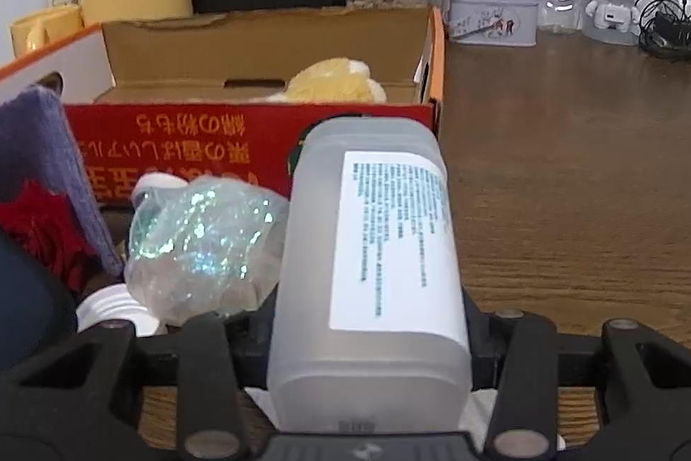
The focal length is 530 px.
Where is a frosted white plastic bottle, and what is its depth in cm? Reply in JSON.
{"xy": [369, 352], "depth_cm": 8.4}
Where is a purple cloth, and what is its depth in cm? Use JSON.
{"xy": [24, 138], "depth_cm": 21.1}
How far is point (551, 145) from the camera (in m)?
0.357
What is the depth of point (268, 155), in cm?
24.9
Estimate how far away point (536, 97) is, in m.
0.443
